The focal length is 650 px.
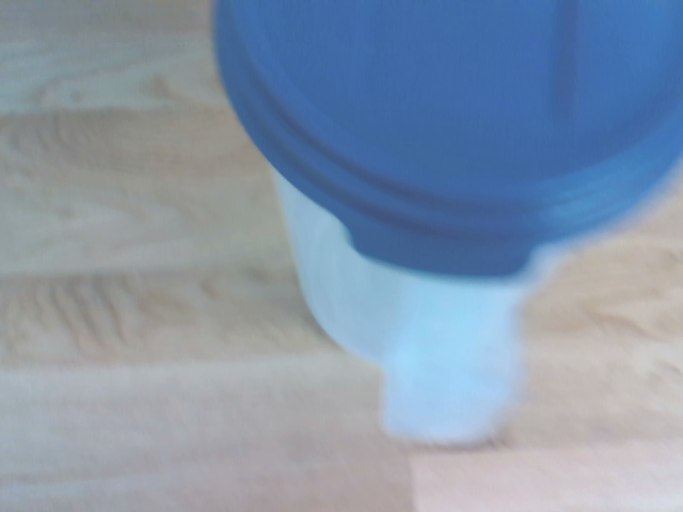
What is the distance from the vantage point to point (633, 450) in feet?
1.03

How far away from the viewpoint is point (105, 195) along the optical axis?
0.35 m

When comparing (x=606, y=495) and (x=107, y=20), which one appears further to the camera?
(x=107, y=20)

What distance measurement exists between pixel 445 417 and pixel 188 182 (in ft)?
0.61

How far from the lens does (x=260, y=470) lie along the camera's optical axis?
1.006 feet

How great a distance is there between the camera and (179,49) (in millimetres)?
389

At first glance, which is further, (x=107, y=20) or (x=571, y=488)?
(x=107, y=20)

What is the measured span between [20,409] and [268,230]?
148 millimetres

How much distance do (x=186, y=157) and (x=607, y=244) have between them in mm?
237

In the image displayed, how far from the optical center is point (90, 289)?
13.18 inches

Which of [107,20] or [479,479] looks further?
[107,20]

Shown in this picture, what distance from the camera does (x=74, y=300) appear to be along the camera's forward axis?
1.092 feet

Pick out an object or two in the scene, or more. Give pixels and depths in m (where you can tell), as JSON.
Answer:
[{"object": "blue lid", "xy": [447, 118]}, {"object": "pale handle", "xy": [447, 363], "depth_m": 0.327}]

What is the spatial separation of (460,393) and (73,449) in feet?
0.61

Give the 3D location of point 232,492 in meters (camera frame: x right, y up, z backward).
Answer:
(-0.052, -0.113, -0.303)

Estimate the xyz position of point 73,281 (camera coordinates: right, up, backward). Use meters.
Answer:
(-0.139, -0.016, -0.336)

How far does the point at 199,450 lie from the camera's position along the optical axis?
1.014 ft

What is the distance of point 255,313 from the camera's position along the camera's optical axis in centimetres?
33.3
